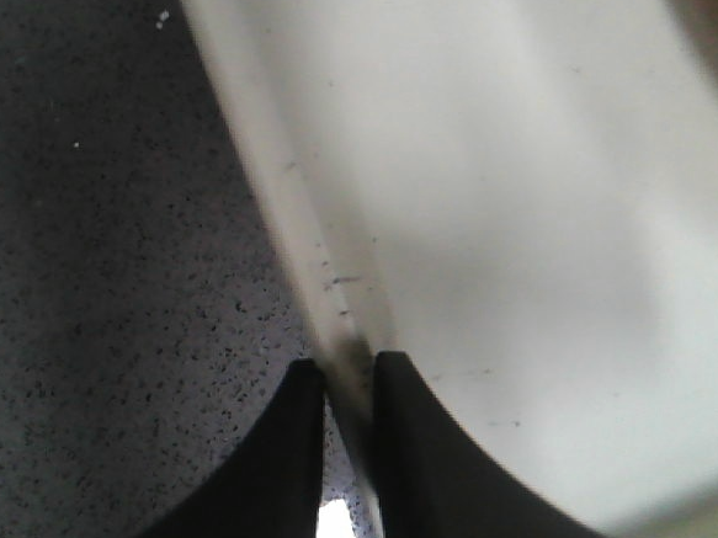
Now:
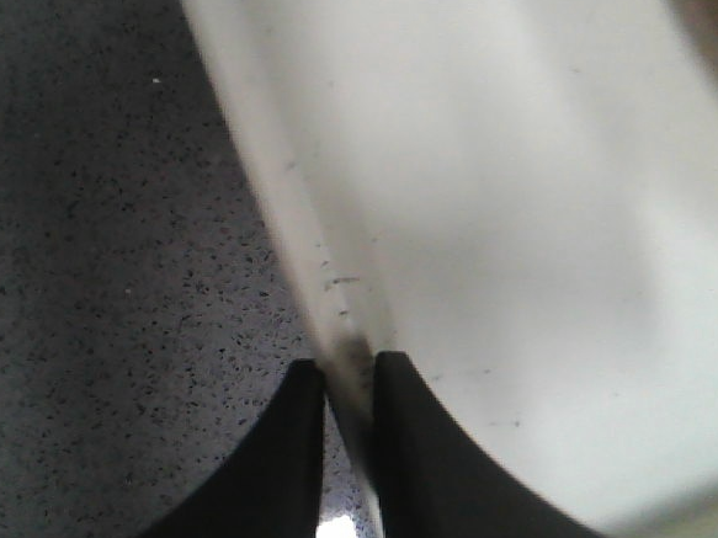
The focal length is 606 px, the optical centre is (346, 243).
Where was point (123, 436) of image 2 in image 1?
[71, 288]
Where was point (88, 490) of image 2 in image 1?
[35, 340]
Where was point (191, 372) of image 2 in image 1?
[140, 227]
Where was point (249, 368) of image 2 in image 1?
[198, 225]
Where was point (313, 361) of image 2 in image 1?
on the gripper
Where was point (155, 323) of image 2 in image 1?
[104, 178]
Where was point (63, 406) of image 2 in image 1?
[11, 257]
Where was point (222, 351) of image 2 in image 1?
[171, 208]
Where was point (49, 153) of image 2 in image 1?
[0, 9]
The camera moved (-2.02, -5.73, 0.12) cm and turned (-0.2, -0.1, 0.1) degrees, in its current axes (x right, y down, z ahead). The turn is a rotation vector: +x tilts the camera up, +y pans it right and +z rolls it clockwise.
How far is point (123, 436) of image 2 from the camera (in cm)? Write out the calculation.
In image 1: (71, 288)
Lens distortion: small
Without the rotation = (71, 288) rotated by (0.2, 0.1, -0.1) degrees = (72, 286)
Parallax in y = 286 - 436 = -150 px
Pixels from centre = 286 - 243 = 43 px
Depth = (focal length · move down - pixels from centre · move ahead) / parallax = (606 · (-5.73) - 43 · 0.12) / (-150) = (-3472.38 - 5.16) / (-150) = -3477.54 / (-150) = 23.2 cm
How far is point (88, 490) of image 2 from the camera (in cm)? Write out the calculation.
In image 1: (35, 340)
Lens distortion: small
Without the rotation = (35, 340) rotated by (0.2, 0.1, -0.1) degrees = (37, 338)
Parallax in y = 338 - 490 = -152 px
Pixels from centre = 338 - 243 = 95 px
Depth = (focal length · move down - pixels from centre · move ahead) / parallax = (606 · (-5.73) - 95 · 0.12) / (-152) = (-3472.38 - 11.4) / (-152) = -3483.78 / (-152) = 22.9 cm
